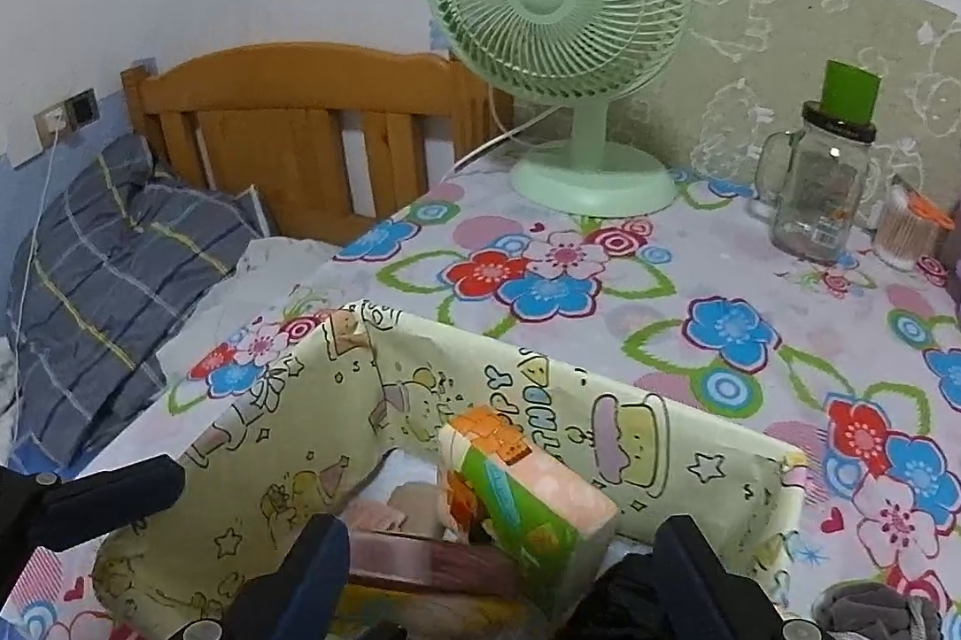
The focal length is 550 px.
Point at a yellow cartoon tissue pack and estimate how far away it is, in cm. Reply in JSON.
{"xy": [536, 506], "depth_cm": 17.7}
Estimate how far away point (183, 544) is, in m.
0.164
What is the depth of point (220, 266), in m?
0.774
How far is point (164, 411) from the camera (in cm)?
30.9
